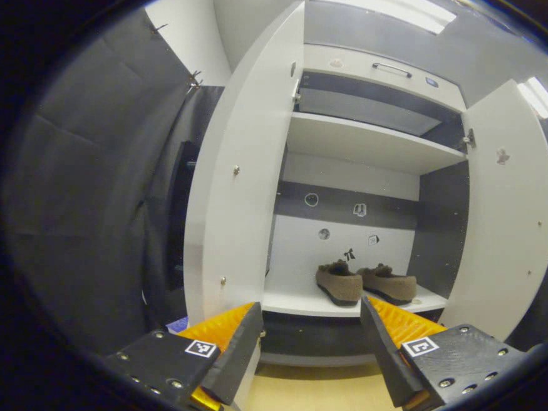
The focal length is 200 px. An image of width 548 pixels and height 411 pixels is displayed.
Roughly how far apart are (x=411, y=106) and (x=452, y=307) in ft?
2.246

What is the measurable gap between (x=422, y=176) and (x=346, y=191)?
0.318 meters

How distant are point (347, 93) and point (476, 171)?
44.5 cm

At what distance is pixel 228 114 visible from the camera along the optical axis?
0.410ft

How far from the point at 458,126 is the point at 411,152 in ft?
0.731

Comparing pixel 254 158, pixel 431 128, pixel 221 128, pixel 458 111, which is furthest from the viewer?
pixel 431 128

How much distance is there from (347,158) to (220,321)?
640 millimetres

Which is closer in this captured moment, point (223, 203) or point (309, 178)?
point (223, 203)

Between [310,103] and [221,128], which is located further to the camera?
[310,103]

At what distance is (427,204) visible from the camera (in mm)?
549

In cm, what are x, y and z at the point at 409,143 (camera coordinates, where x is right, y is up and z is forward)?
(33.3, 17.8, 39.3)

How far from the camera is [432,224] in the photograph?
506 mm

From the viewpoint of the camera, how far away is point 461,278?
0.315 m

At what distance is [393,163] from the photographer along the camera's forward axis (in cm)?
55.9

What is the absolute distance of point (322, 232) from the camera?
647 millimetres

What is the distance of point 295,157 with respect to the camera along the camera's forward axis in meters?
0.664

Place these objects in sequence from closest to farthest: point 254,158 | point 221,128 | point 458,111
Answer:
point 221,128 → point 254,158 → point 458,111

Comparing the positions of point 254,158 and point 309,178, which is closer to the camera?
point 254,158

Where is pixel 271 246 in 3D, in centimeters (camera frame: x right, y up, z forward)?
(-1.1, -15.5, 65.6)

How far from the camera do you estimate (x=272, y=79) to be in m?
0.191

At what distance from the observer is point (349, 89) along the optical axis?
44.5 cm

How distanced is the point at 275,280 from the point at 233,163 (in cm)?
50.3

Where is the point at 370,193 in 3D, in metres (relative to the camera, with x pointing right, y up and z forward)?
(0.335, 0.046, 0.640)
